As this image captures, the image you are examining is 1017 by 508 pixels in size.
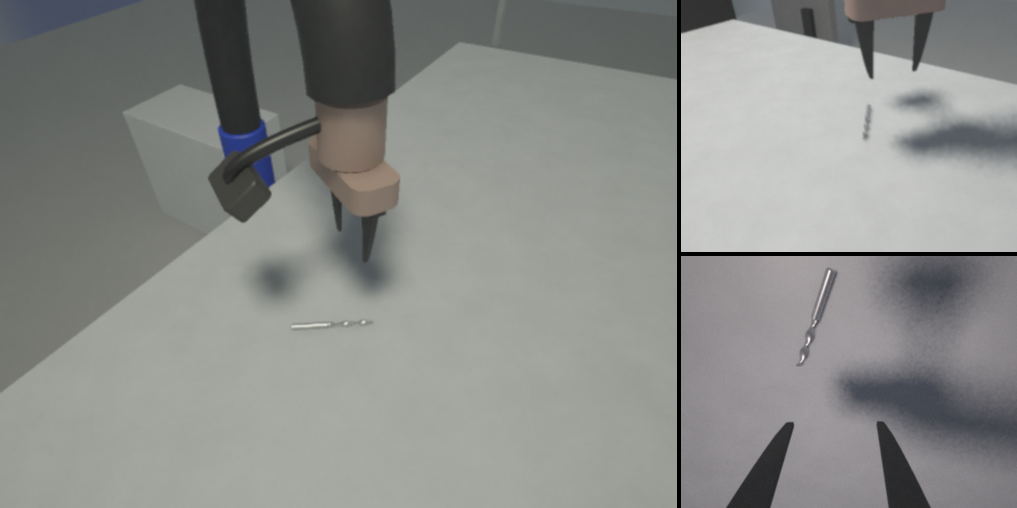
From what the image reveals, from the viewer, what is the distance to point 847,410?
243 mm

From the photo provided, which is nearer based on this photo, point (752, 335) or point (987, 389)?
point (752, 335)

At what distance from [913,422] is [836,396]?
10.6 cm

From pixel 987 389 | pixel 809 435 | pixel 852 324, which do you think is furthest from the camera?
pixel 809 435

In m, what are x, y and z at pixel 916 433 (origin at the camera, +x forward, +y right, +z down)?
(0.262, 0.091, 0.069)

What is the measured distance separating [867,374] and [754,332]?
0.398 feet

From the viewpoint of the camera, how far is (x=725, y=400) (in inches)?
9.45

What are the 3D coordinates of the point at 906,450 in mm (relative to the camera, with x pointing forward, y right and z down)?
(282, 83, 100)

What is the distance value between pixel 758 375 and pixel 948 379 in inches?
8.24

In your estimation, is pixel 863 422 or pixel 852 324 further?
pixel 863 422

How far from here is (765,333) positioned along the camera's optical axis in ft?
0.632

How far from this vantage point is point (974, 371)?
20.9 cm

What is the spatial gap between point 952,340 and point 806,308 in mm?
143

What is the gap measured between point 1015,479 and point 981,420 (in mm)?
162

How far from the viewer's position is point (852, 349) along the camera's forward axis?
199mm

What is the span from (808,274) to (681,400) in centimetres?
21.9

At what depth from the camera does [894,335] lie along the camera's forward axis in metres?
0.191

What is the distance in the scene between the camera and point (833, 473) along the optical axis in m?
0.316

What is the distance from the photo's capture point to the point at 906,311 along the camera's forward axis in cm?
17.8

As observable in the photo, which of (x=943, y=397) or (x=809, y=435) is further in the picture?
(x=809, y=435)

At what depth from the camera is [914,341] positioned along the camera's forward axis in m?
0.193

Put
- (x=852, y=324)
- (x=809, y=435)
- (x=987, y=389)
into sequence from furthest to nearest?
(x=809, y=435) > (x=987, y=389) > (x=852, y=324)

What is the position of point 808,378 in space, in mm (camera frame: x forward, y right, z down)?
(220, -45, -4)
